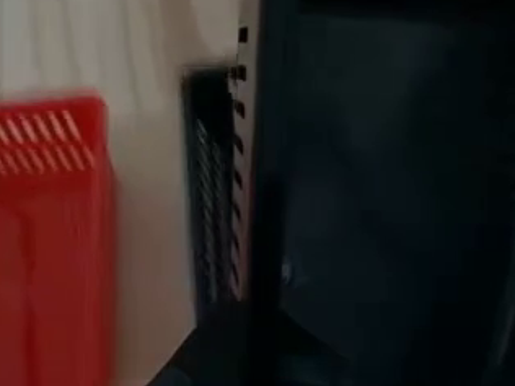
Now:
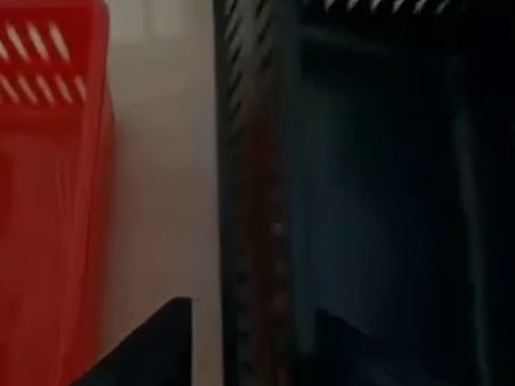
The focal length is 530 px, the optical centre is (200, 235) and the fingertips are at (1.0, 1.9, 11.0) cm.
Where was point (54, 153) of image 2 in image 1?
[67, 206]
